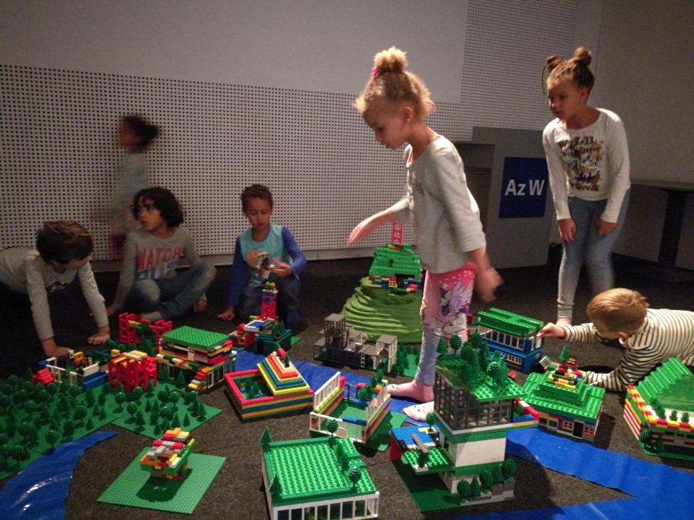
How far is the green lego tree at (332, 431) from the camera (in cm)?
187.6
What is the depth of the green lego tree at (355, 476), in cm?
159.3
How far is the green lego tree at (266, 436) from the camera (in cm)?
174.0
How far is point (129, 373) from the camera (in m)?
2.438
